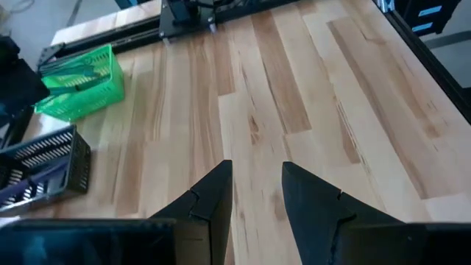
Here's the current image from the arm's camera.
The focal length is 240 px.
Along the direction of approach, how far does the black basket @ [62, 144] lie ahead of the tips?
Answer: 27.1 cm.
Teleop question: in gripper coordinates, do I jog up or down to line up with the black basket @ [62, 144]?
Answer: Down.
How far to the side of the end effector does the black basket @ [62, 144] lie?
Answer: 30.5 cm left.
